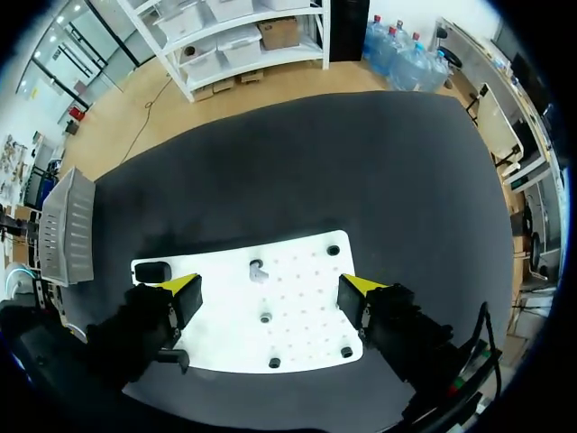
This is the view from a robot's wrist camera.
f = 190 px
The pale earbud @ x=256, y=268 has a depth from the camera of 17 cm.
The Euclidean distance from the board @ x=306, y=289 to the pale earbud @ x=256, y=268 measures 6 cm.
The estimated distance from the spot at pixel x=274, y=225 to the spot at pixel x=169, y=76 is 241 cm.
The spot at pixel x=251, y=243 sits 21 cm from the camera.
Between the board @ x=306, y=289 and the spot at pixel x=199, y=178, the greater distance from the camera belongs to the spot at pixel x=199, y=178.
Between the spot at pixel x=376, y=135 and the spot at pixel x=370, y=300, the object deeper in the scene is the spot at pixel x=376, y=135.
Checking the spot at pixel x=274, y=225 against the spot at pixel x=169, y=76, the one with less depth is the spot at pixel x=274, y=225.
